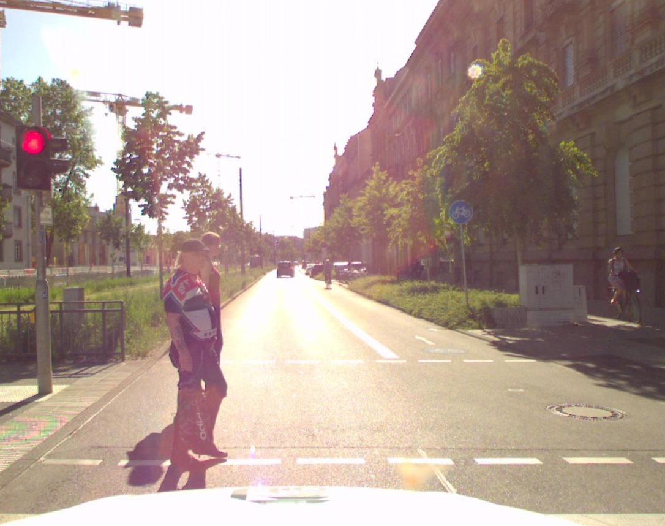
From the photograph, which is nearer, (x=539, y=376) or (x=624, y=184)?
(x=539, y=376)

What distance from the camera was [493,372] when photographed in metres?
8.61

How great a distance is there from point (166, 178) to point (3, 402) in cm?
1096

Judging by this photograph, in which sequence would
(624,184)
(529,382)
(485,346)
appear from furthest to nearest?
(624,184), (485,346), (529,382)

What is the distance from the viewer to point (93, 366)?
28.6 ft

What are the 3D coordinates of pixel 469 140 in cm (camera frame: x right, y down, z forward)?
(348, -317, 1602)

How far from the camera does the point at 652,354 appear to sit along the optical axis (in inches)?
394

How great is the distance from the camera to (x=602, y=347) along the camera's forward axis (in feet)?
35.5

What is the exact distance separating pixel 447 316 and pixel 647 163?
7.54 meters

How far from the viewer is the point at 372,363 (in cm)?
922

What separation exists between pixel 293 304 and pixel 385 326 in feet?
27.7

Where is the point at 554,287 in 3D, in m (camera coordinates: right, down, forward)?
(5.21, 0.60, 14.90)

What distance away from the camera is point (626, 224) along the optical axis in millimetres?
19903

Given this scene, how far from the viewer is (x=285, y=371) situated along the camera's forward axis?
845cm

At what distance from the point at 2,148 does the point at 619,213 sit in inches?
1957

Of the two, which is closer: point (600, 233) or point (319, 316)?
point (319, 316)

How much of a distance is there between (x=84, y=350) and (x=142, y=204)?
7777mm

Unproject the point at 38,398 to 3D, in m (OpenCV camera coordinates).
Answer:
(-3.47, 1.56, 6.62)

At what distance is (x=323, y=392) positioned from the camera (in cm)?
720

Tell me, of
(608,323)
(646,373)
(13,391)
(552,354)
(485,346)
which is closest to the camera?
(13,391)

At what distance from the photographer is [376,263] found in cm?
7102

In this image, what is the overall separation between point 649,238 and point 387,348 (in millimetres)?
10647

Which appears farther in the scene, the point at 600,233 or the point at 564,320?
the point at 600,233
